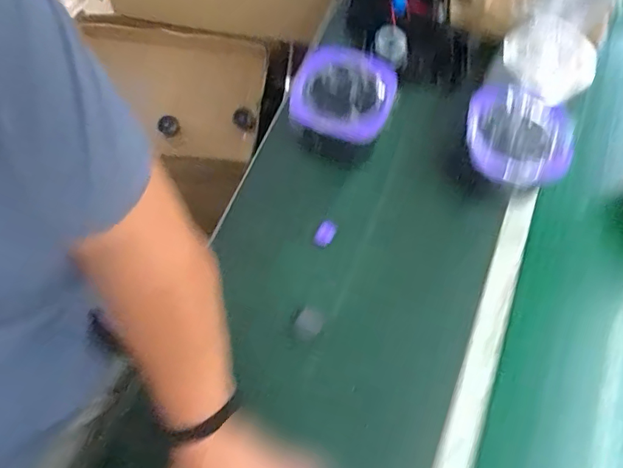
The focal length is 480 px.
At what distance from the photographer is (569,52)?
71.9 cm

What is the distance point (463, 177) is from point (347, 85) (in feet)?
0.756

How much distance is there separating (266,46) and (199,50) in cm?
17.4

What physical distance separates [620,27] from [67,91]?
3.490 ft

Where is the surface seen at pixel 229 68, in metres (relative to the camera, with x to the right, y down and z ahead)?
(-0.204, -0.414, 1.217)

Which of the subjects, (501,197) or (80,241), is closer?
(80,241)

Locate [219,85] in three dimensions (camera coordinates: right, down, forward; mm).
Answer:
(-232, -374, 1226)

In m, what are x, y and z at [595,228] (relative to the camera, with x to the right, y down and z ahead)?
(0.581, -0.012, 0.970)

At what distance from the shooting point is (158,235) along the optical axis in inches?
13.03

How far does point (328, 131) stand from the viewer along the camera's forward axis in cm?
67.1

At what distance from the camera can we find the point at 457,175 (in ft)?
2.462

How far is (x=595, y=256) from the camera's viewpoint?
96.9 centimetres

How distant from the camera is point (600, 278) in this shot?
0.953 meters

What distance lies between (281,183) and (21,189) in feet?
1.775

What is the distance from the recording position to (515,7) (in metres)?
0.848

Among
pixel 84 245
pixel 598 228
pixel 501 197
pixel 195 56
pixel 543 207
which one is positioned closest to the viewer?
pixel 84 245

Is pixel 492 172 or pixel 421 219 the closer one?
pixel 492 172

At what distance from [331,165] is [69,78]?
55.5 cm

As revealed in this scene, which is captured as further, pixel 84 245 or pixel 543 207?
pixel 543 207

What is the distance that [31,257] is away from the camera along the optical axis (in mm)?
312

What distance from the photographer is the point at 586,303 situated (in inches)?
37.92

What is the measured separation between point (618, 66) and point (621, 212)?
0.306 m

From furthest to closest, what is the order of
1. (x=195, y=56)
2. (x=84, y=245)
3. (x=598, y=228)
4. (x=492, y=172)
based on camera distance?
(x=195, y=56)
(x=598, y=228)
(x=492, y=172)
(x=84, y=245)
